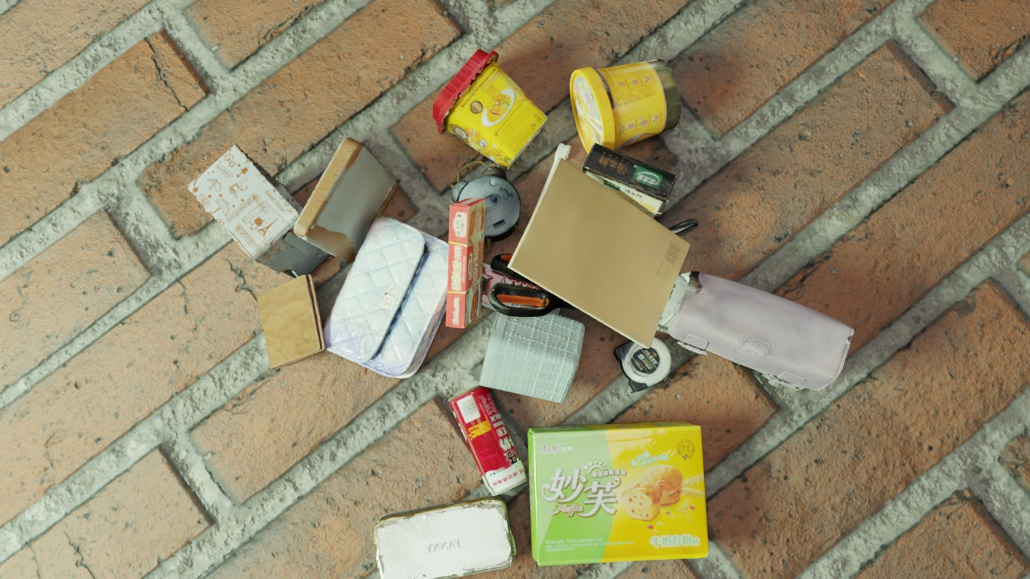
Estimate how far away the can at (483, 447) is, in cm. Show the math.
Endpoints: (467, 391), (512, 489)
Actual size ~ 13.6 cm
Size in the image = sqrt((512 - 467)**2 + (489 - 391)**2) = 108 px
Focal length ~ 740 px
Depth = focal length * actual size / size in the image = 740 * 13.6 / 108 = 93.2 cm
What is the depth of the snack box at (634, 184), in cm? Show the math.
Endpoints: (587, 156), (668, 199)
Actual size ~ 11.7 cm
Size in the image = sqrt((668 - 587)**2 + (199 - 156)**2) = 92 px
Depth = focal length * actual size / size in the image = 740 * 11.7 / 92 = 94.1 cm
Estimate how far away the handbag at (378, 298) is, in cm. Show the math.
Endpoints: (424, 232), (365, 368)
Actual size ~ 19.2 cm
Size in the image = sqrt((424 - 365)**2 + (368 - 232)**2) = 148 px
Depth = focal length * actual size / size in the image = 740 * 19.2 / 148 = 96.0 cm
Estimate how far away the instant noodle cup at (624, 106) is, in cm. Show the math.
Endpoints: (572, 113), (680, 100)
Actual size ~ 14.2 cm
Size in the image = sqrt((680 - 572)**2 + (113 - 100)**2) = 109 px
Depth = focal length * actual size / size in the image = 740 * 14.2 / 109 = 96.4 cm
